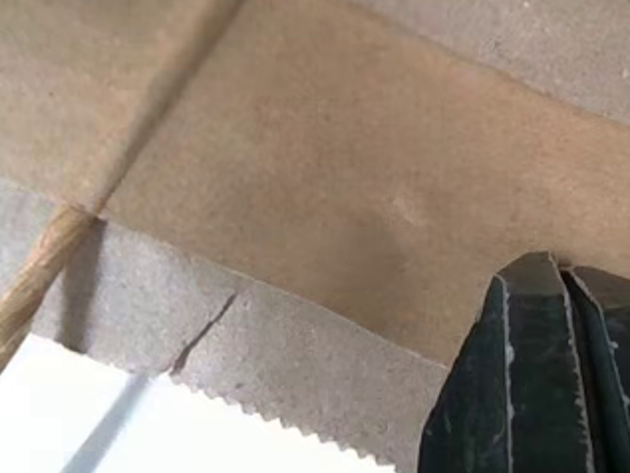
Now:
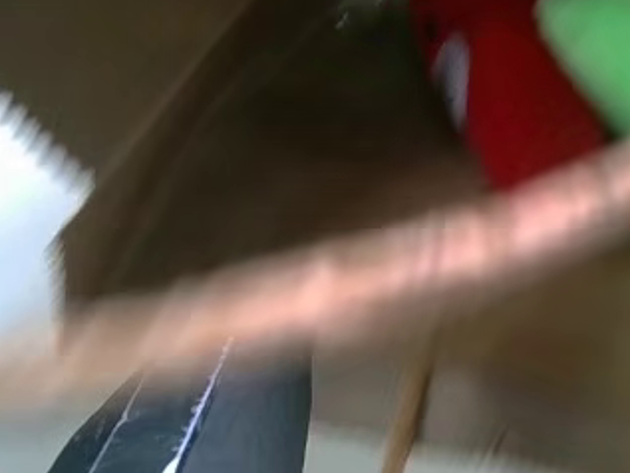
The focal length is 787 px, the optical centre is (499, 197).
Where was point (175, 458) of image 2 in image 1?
on the gripper
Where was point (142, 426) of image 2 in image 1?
on the gripper
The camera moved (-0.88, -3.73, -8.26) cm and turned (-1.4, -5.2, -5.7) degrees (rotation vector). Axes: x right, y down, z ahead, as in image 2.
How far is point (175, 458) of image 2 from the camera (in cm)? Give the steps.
Same point in image 1: it moves with the camera, so can't triangulate
Depth by eye ≈ 6.2 cm
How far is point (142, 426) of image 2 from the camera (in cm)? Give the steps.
Same point in image 1: it moves with the camera, so can't triangulate
Depth by eye ≈ 6.5 cm
